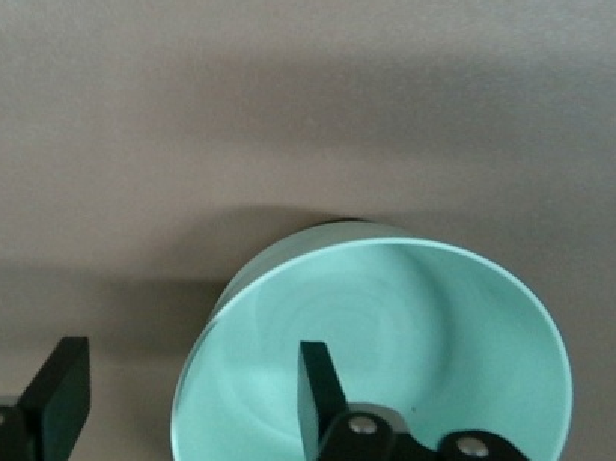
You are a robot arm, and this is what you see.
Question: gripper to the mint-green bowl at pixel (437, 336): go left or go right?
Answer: Right, judging by the image.

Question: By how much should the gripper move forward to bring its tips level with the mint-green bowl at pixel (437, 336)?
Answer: About 5 centimeters, forward only.

